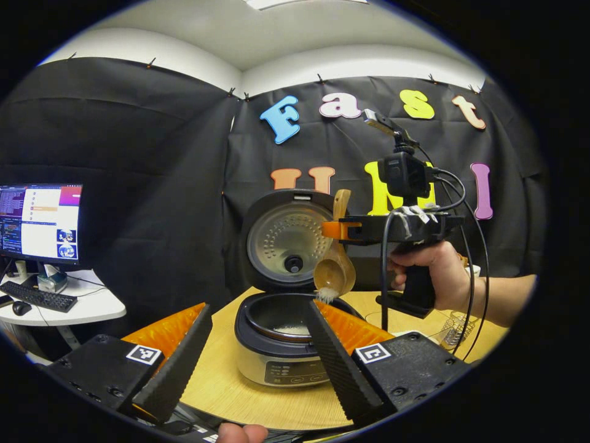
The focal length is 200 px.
Operator: Tell me the distance from the viewpoint to the surface at [218, 130]. No need to be exact.
Robot: Looking through the camera, the surface at [218, 130] is about 97 cm away.
Operator: Compute the depth of the surface at [256, 221] in camera coordinates. No need to be exact.
Robot: The z-distance from the camera to the surface at [256, 221] is 35 cm.
Operator: Which is the more faraway one, the surface at [123, 303] or the surface at [287, 247]?
Robot: Of the pair the surface at [123, 303] and the surface at [287, 247], the one farther out is the surface at [123, 303].
Operator: Seen from the camera, which is farther off, the surface at [365, 292] or the surface at [208, 269]?
Robot: Comparing how far the surface at [365, 292] and the surface at [208, 269] are from the camera, the farther is the surface at [208, 269].
Operator: please estimate depth for the surface at [207, 283]
No need to be exact.
Robot: The estimated depth of the surface at [207, 283] from the camera is 89 cm.
